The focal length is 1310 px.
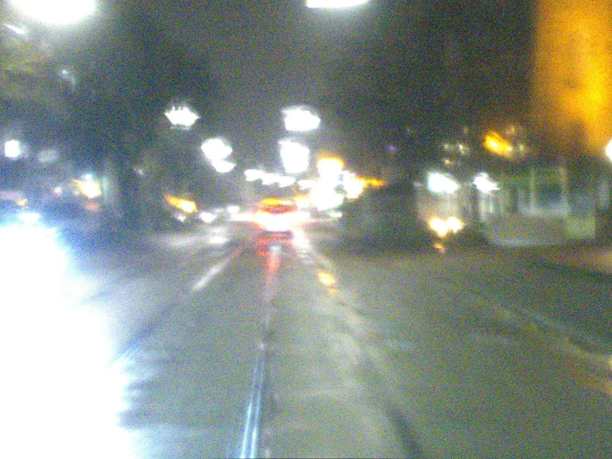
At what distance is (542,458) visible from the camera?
817 centimetres

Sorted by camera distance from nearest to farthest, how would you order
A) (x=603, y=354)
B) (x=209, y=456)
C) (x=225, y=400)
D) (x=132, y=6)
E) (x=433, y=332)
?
1. (x=209, y=456)
2. (x=225, y=400)
3. (x=603, y=354)
4. (x=433, y=332)
5. (x=132, y=6)

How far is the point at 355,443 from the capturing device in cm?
849

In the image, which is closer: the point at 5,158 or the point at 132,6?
the point at 5,158

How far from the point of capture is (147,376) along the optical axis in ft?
39.7

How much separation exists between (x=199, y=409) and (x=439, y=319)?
25.9ft

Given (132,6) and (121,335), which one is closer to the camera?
(121,335)

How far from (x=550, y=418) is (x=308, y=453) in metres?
2.22

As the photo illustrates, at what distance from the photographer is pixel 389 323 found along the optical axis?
17442 millimetres

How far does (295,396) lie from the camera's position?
10551mm

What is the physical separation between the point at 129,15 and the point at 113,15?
39.9 inches

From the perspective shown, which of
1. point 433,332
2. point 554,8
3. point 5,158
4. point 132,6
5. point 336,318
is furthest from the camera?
point 132,6

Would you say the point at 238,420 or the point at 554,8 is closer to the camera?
the point at 238,420

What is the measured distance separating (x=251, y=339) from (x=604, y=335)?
4.34 m

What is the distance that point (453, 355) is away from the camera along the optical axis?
44.6 feet

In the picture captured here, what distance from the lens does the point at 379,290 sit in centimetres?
2395

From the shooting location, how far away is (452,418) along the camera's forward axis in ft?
31.6

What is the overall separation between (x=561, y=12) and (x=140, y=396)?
43.1 m

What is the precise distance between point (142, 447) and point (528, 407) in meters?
3.30

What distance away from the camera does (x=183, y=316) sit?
1819cm

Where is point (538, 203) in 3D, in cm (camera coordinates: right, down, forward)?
(842, -93, 4748)

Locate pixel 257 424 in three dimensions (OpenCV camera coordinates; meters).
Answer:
(-0.34, 1.36, 9.24)

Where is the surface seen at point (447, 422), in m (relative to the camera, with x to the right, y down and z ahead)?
(1.01, 1.37, 9.36)
